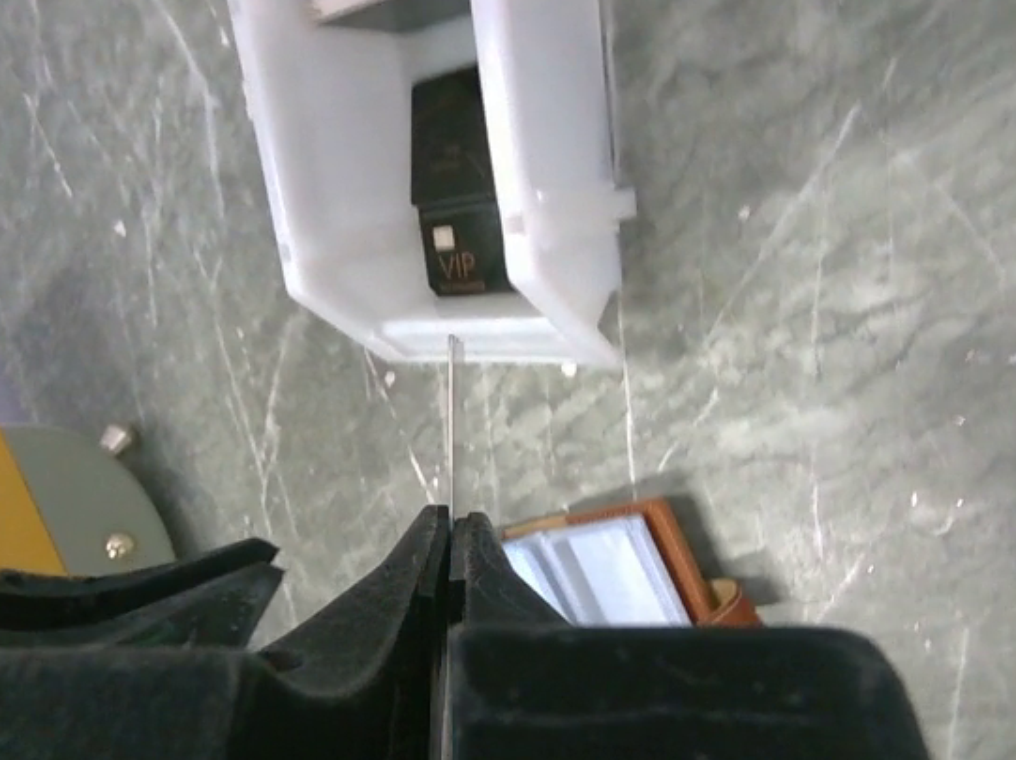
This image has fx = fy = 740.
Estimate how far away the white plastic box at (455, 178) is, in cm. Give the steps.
True span ≈ 13.1 cm
Edge pixels: (265, 178), (613, 178)
Span in the image = 613 - 265 = 348 px
Distance from the camera = focal length · true span / span in the image = 740 · 13.1 / 348 = 27.9 cm
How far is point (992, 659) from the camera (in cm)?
25.5
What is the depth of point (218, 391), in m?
0.50
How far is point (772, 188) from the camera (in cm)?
24.9
